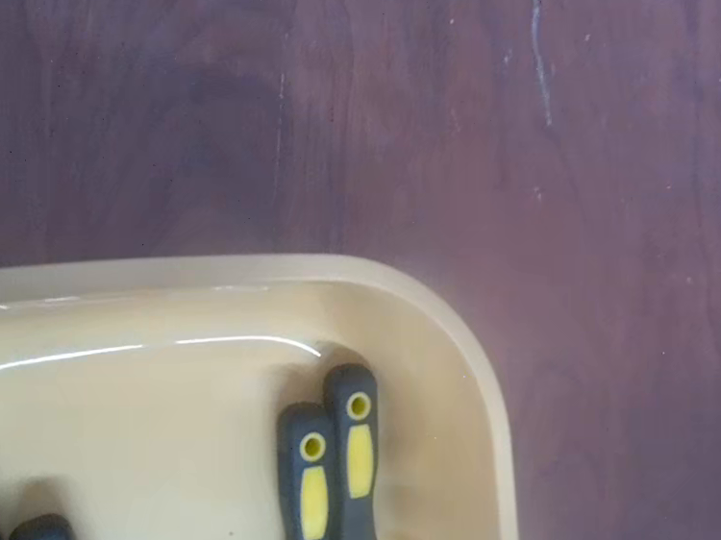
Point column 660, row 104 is 0 mm above the table.
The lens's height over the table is 208 mm.
